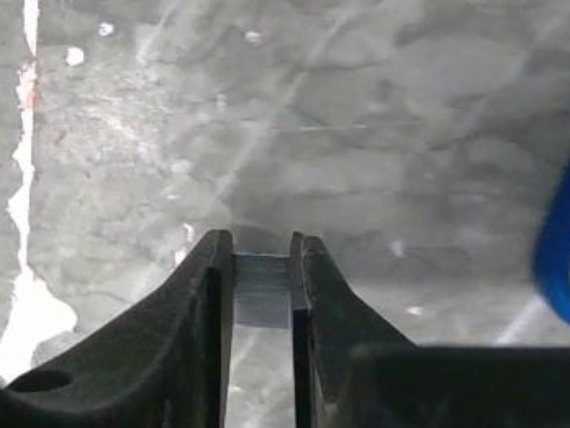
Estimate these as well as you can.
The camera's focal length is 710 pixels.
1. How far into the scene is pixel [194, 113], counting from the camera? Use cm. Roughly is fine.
Maybe 15cm.
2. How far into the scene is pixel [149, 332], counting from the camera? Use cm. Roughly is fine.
Maybe 10cm.
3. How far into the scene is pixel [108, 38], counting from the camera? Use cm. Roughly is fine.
Maybe 14cm.
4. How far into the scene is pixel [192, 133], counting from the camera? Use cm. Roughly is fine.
Maybe 15cm.
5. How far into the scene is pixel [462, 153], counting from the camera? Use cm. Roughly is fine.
Maybe 15cm.
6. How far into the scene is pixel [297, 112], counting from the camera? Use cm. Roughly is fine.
Maybe 15cm.
